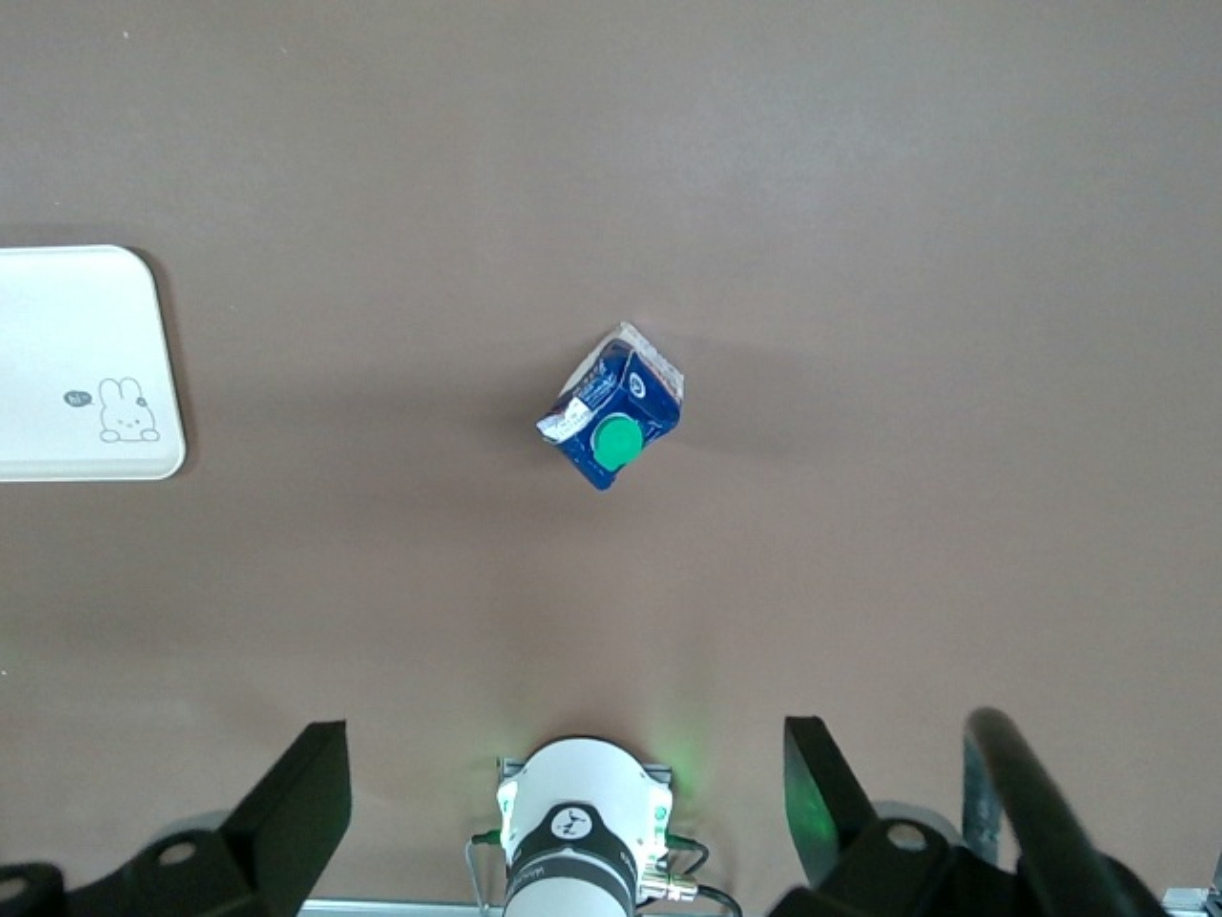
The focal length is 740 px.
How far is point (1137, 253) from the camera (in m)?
0.62
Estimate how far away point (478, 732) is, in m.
0.80
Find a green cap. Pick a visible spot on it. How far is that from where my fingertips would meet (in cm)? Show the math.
Where the fingertips would meet: pixel (566, 730), depth ≈ 16.4 cm
Green cap: pixel (617, 440), depth ≈ 49.1 cm
Ahead = object depth − fingertip depth = 49.1 − 16.4 = 32.7 cm
Right of the fingertips ≈ 1.2 cm
Down from the fingertips ≈ -7.4 cm
Distance = √(ahead² + right² + down²) = √(32.7² + 1.2² + (-7.4)²) = 33.5 cm
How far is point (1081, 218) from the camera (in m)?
0.62
